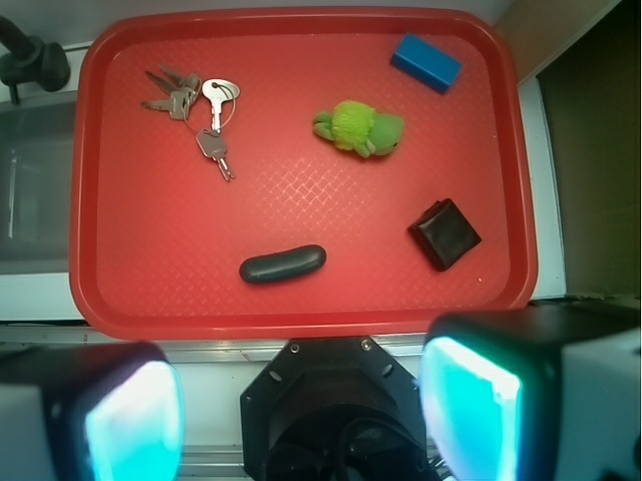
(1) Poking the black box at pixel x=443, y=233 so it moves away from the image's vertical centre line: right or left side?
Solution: left
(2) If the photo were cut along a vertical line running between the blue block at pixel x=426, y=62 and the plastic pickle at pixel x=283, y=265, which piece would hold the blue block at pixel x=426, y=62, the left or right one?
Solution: right
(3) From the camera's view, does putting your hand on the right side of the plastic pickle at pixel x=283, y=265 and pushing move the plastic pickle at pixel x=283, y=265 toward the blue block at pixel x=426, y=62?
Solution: no
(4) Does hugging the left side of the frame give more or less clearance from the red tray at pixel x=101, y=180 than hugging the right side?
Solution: less
